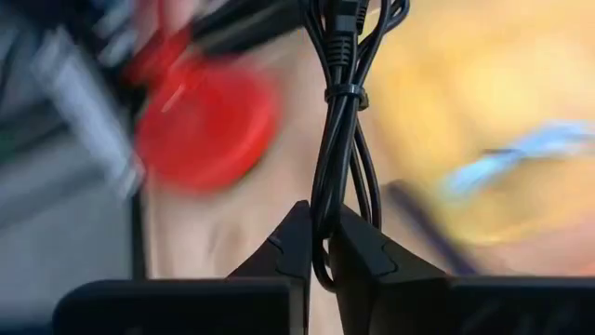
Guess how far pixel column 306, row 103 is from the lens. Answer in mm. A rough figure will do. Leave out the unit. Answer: 296
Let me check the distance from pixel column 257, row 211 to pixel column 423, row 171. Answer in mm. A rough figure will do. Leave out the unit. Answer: 143
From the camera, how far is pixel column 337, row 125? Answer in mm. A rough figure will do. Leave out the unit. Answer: 93
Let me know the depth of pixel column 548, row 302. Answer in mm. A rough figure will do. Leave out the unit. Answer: 35
